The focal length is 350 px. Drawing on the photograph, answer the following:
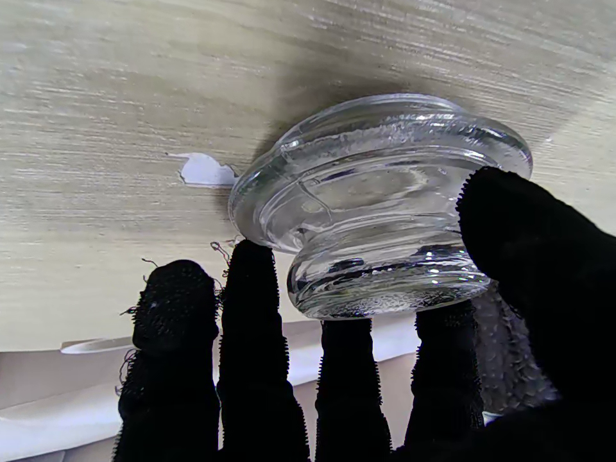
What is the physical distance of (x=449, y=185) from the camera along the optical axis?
3.90 inches

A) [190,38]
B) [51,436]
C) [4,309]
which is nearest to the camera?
[190,38]

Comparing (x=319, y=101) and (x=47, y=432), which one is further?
(x=47, y=432)

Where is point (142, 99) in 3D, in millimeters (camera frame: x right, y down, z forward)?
(-40, -32, 89)

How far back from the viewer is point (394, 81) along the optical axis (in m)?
0.089

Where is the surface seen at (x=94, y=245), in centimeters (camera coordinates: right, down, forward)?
(-9.9, 0.7, 17.3)

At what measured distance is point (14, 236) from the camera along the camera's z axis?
15.6 cm

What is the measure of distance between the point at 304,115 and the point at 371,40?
2.9cm

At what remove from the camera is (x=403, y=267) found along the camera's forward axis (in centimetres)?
10.2

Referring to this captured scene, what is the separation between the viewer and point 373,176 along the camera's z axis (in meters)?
0.097

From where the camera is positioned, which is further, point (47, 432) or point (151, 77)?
point (47, 432)

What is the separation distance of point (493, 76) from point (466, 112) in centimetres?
1.2

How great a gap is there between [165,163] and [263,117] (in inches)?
1.51

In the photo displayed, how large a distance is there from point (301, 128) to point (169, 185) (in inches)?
2.24

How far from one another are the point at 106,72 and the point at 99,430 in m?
0.586

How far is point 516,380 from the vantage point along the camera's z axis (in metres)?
0.262

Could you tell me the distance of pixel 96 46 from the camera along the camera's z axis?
0.075 metres

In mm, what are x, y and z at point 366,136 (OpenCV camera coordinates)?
(16, -25, 91)

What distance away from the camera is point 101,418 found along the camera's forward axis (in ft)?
1.707

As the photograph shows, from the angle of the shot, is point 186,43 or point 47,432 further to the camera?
point 47,432

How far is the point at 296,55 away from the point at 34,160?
3.32 inches

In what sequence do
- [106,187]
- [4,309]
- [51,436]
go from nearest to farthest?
[106,187] → [4,309] → [51,436]

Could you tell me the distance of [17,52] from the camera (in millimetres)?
75
